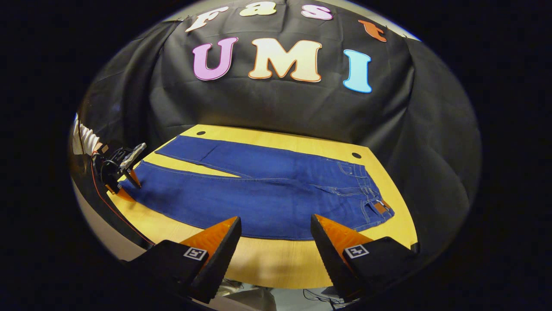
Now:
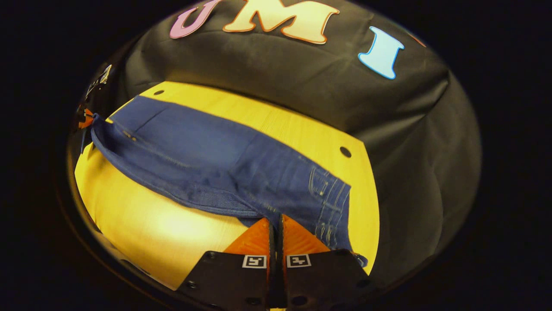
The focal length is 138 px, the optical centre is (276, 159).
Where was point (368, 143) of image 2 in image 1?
[372, 146]
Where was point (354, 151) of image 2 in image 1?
[363, 154]
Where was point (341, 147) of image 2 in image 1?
[353, 153]
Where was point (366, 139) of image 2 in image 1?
[369, 144]
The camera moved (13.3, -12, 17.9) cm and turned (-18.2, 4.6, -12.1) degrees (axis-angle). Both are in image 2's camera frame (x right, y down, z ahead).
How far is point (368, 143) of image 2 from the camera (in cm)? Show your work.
Same point in image 1: (372, 146)
Lens distortion: too large to triangulate
Estimated depth ≈ 61.7 cm
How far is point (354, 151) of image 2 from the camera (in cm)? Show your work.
Same point in image 1: (363, 154)
Lens distortion: too large to triangulate
Estimated depth ≈ 51.6 cm
